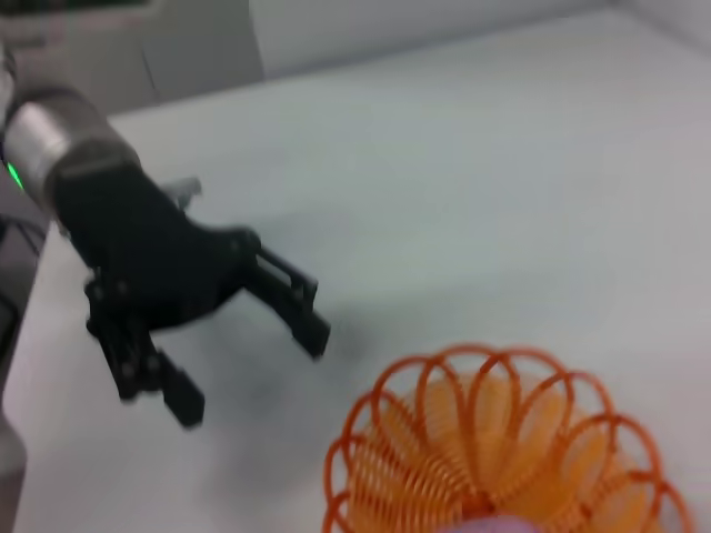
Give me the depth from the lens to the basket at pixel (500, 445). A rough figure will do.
Roughly 30 centimetres.
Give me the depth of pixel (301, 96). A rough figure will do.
Roughly 69 centimetres.
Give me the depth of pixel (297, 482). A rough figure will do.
Roughly 32 centimetres.
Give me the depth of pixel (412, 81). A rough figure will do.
Roughly 68 centimetres.
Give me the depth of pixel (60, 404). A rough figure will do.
Roughly 38 centimetres.
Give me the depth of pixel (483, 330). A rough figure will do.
Roughly 38 centimetres.
